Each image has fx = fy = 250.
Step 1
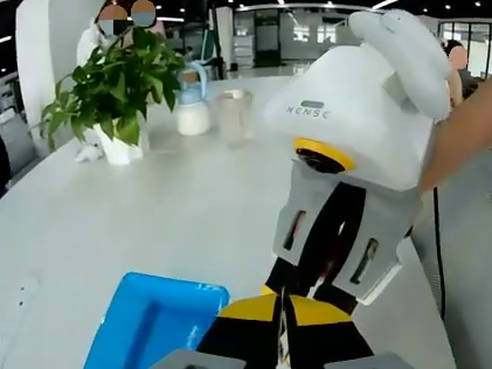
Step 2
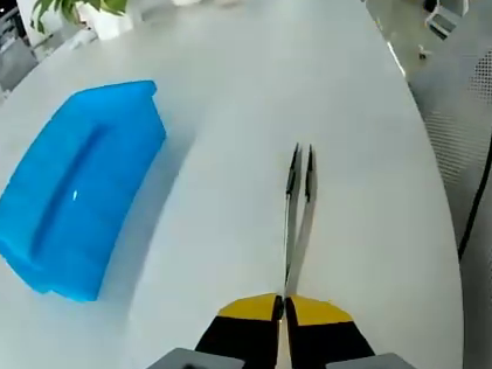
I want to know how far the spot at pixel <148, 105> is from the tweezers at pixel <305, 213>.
14.3 cm.
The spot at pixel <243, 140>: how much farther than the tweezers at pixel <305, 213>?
4.4 cm.
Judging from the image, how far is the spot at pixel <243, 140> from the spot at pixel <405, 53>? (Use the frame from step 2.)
201.0 cm.
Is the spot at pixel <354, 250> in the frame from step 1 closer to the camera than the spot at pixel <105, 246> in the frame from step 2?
Yep.
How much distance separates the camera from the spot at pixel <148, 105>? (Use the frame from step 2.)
17.7 cm.
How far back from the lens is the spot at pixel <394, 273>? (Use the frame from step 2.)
12.2 cm.
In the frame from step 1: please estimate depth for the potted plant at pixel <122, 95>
41.5 cm.
